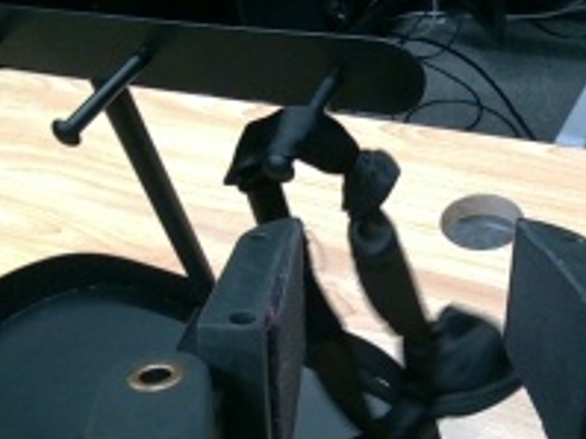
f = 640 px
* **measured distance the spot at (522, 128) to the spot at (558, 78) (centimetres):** 22
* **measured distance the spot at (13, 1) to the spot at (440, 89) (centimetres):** 97
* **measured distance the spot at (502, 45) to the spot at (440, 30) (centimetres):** 20
